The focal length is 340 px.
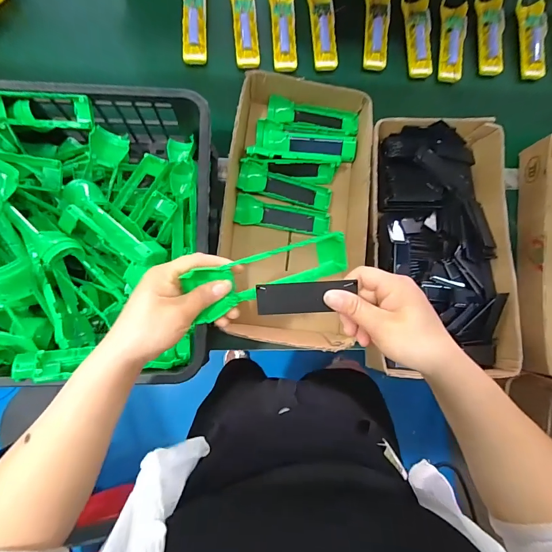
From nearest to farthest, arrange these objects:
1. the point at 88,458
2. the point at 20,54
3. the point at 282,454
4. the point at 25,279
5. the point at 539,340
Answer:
the point at 88,458 → the point at 282,454 → the point at 25,279 → the point at 539,340 → the point at 20,54

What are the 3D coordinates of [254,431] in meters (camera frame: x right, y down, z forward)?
(-0.025, 0.181, 0.394)

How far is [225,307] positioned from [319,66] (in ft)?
1.819

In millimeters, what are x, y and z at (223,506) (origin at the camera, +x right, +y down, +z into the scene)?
(-42, 187, 275)

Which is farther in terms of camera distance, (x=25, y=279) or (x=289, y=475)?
(x=25, y=279)

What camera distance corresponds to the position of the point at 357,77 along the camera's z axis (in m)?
0.662

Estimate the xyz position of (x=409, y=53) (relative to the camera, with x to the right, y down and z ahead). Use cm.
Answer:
(26.1, -43.7, 66.3)

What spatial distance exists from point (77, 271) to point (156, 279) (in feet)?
0.964

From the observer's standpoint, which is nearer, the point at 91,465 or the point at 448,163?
the point at 91,465

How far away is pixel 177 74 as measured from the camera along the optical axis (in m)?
0.615

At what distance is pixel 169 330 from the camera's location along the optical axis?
0.289 meters

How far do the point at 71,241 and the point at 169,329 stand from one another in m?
0.235

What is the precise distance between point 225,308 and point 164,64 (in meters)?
0.519

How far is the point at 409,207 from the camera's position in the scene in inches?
23.33

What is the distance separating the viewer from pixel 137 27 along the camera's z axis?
0.598 metres

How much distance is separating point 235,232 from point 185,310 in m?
0.306

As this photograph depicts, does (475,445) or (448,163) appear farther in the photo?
(448,163)

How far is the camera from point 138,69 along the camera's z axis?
1.910 feet

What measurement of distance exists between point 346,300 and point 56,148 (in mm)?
538

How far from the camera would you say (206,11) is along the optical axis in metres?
0.634

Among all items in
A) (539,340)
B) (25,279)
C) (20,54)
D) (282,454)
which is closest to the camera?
(282,454)

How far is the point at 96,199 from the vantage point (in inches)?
18.70

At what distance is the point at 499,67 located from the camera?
2.223 ft
